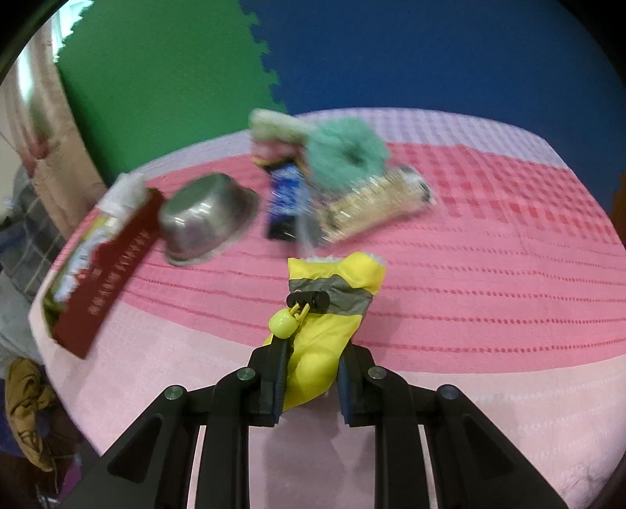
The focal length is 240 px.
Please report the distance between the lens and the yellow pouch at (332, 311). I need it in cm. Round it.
Roughly 11 cm
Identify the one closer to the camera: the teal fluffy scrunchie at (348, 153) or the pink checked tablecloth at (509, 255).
The pink checked tablecloth
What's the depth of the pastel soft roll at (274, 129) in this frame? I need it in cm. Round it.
Roughly 22 cm
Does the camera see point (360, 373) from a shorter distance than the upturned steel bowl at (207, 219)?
Yes
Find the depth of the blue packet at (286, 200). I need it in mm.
Roughly 202 mm
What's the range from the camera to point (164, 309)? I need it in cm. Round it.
Roughly 19 cm
